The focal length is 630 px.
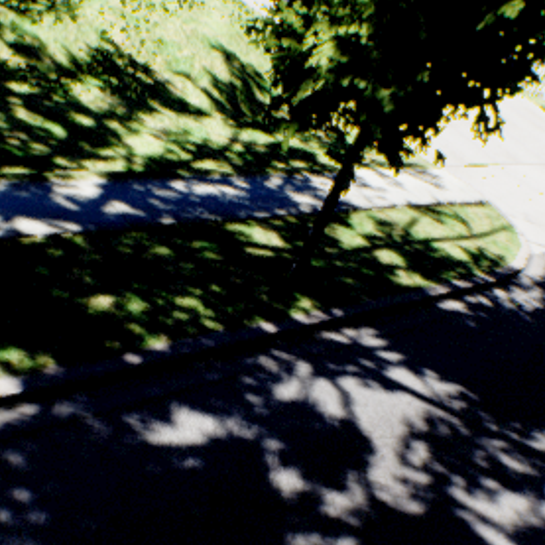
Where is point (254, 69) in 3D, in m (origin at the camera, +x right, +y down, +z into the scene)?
(-0.47, -4.09, 13.82)

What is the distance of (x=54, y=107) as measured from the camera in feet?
32.0

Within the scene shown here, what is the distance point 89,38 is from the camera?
11650 mm

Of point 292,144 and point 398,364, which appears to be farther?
point 292,144

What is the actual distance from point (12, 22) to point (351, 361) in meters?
8.18

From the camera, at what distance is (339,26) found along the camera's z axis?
564 centimetres

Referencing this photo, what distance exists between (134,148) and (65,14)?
12.5ft

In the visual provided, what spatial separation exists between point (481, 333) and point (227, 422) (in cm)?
457

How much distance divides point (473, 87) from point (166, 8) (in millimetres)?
9402

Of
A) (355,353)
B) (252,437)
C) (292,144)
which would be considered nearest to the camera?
(252,437)

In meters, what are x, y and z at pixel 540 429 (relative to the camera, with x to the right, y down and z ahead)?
(3.01, 1.86, 7.41)

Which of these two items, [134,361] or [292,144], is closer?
[134,361]

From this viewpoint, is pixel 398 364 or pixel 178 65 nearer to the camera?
pixel 398 364

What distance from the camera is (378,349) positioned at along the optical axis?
299 inches

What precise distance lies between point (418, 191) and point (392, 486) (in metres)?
7.58

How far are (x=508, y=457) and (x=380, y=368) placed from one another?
1.60 meters

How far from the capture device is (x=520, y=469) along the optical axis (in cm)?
665

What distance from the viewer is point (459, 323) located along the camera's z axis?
887 centimetres

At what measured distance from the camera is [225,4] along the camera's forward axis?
16.3 m

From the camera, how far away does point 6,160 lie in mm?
8059

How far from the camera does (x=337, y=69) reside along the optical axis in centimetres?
594

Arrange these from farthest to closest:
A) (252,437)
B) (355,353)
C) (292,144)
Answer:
(292,144) > (355,353) > (252,437)

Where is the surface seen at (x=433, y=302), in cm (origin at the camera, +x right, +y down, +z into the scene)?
(220, 49, 914)
